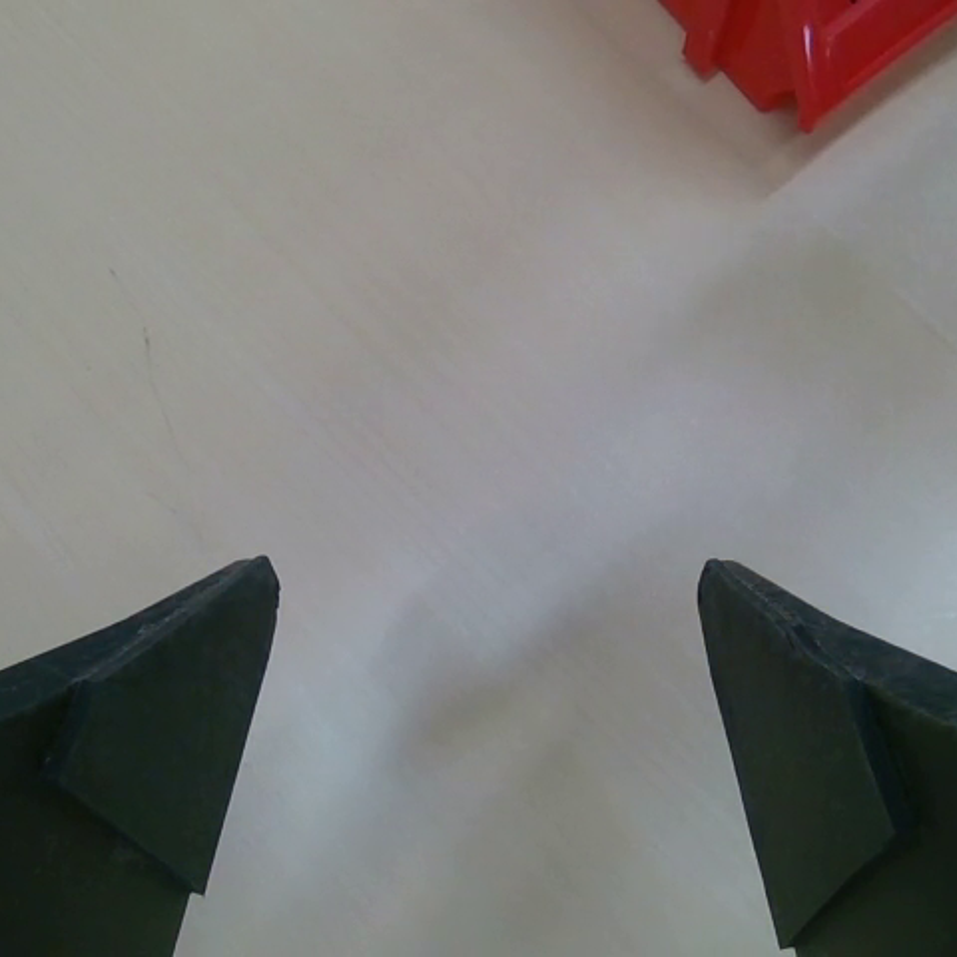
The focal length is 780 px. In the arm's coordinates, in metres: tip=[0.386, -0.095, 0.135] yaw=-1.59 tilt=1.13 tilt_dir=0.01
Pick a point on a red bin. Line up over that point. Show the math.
Red bin: pixel (804, 50)
Going straight down, the gripper lands at: (518, 622)
Error right in the picture ≈ 0.098 m
Error up in the picture ≈ 0.179 m
Picture right, in the arm's axes = (cos(yaw), sin(yaw)) = (cos(-1.59), sin(-1.59)) = (-0.019, -1.000)
Picture up, in the arm's axes = (-sin(yaw), cos(yaw)) = (1.000, -0.019)
Move = error right × picture right + error up × picture up = 0.098 × (-0.019, -1.000) + 0.179 × (1.000, -0.019) = (0.177, -0.101) m
Goal = tip + move = (0.386, -0.095) + (0.177, -0.101) = (0.563, -0.196) m
Distance to move = √(0.177² + (-0.101)²) = 0.204 m
Lined up before moving (within 0.02 m)? 0.204 ≥ 0.02, so no
